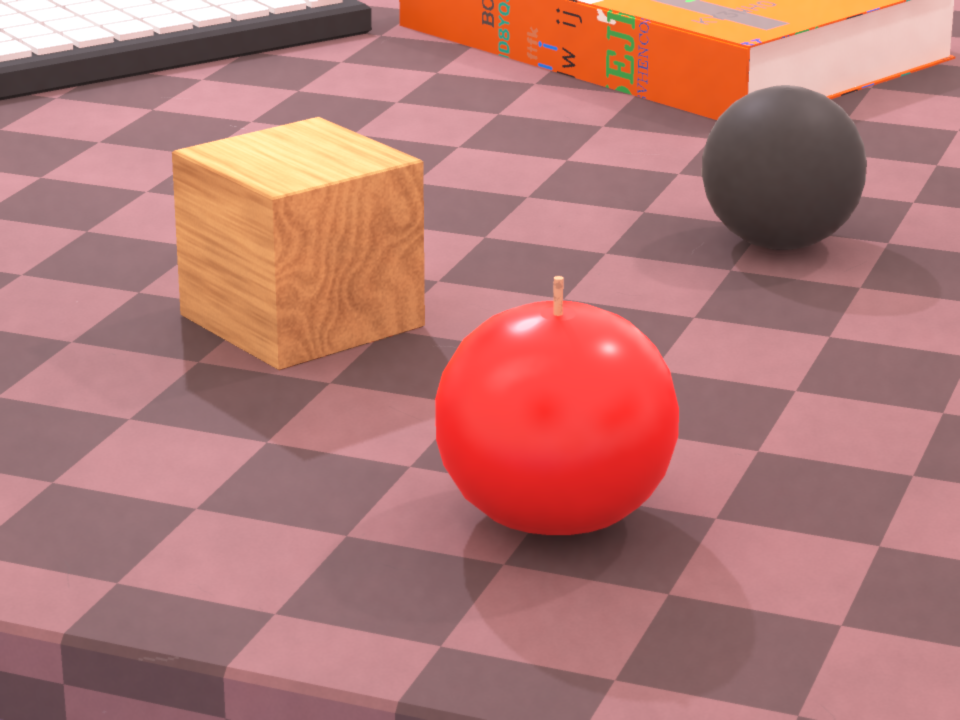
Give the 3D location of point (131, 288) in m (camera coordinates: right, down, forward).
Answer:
(-0.117, -0.024, 0.804)

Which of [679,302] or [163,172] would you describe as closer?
[679,302]

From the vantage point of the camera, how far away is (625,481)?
61.7cm

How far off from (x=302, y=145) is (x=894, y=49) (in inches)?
13.90

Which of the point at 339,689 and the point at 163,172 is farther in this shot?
the point at 163,172

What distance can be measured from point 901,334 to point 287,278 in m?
0.20

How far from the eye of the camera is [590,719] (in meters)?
0.56

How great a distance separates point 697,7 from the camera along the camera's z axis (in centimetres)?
100.1

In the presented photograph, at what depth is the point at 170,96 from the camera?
1.00 m

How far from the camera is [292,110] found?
3.225ft

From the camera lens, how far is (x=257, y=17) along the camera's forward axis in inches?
41.74

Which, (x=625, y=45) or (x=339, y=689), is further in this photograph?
(x=625, y=45)

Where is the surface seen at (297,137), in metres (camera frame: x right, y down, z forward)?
(-0.059, -0.072, 0.771)

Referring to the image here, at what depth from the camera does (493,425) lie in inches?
24.09

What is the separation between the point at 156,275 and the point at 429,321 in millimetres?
102

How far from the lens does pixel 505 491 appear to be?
61.7 cm

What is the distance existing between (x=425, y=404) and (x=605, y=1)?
341mm

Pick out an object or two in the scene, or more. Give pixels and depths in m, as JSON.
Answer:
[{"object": "ball", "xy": [784, 167], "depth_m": 0.802}]
